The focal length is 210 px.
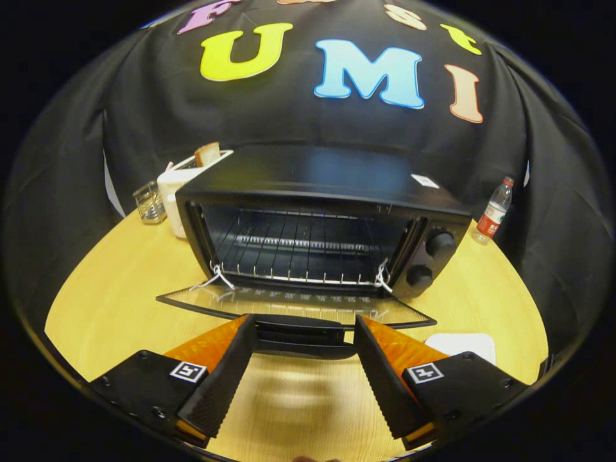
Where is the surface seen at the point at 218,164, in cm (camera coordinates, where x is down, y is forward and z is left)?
(-11.0, 26.5, 12.9)

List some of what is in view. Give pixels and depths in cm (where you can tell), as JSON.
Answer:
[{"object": "white plate", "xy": [462, 342], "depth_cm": 19.4}, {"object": "black toaster oven", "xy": [344, 186], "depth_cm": 20.3}, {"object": "water bottle", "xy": [493, 215]}, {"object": "small glass holder", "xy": [151, 204]}, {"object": "wire rack", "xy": [299, 248]}, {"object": "white toaster", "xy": [171, 182], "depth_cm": 31.2}]

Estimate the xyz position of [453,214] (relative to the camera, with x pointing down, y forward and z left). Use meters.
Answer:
(-0.021, 0.185, -0.160)

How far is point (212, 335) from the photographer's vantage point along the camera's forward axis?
0.328ft

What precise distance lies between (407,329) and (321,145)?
0.596m

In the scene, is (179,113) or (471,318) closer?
(471,318)

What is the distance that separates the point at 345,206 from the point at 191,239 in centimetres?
18.3

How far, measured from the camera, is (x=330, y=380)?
0.181 metres

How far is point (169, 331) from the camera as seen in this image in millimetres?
213

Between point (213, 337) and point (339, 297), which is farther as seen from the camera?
point (339, 297)

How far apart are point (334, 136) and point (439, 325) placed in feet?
2.017

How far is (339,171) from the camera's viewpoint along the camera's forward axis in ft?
0.809

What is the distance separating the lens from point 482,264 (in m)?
0.369

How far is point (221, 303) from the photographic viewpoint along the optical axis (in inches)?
10.89

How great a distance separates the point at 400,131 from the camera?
543mm

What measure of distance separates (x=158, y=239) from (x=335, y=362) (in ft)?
1.609

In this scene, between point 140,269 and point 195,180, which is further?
point 140,269

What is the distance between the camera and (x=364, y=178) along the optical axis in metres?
0.231
